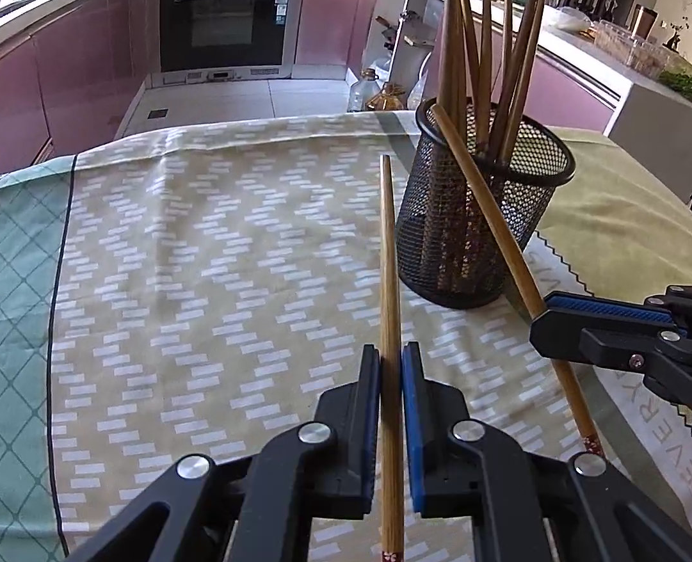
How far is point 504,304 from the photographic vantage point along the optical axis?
23.2 centimetres

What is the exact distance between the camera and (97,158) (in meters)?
0.25

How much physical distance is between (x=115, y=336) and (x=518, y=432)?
21.3cm

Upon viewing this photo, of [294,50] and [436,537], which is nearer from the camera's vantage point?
[436,537]

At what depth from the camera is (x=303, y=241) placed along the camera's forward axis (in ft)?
0.81

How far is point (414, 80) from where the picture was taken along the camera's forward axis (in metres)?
1.57

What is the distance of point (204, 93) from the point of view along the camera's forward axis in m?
1.95

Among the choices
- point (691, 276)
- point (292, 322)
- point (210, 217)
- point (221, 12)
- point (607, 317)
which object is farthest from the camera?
point (221, 12)

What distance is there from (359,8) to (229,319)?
2.32 meters

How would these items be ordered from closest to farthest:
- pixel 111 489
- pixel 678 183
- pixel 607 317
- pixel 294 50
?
pixel 607 317 < pixel 111 489 < pixel 678 183 < pixel 294 50

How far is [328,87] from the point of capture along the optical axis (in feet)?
7.11

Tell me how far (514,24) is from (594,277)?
2.708 ft

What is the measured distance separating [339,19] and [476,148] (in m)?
2.28

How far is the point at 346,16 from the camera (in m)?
1.95

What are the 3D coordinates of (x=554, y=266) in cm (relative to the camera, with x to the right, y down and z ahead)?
(15.2, -0.9, 26.0)

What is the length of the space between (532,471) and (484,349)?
150mm

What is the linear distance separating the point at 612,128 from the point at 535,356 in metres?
0.65

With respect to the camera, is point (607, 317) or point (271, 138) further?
point (271, 138)

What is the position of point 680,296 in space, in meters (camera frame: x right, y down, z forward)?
(0.144, 0.010, 0.126)

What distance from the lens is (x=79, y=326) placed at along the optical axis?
181 millimetres

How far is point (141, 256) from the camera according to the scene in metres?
0.22

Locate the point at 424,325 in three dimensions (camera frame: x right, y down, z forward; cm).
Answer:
(4.3, 2.5, 21.5)

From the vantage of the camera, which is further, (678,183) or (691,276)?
(678,183)
